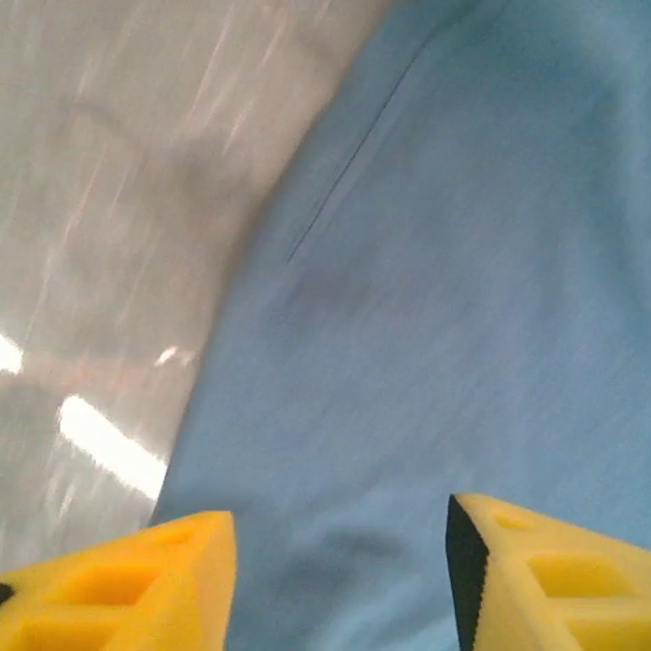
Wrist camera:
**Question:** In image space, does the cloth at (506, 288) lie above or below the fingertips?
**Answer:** above

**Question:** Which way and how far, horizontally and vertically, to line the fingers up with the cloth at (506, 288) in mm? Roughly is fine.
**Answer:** 56 millimeters right, then 4 millimeters up

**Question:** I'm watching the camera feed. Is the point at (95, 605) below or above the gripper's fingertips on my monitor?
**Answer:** below

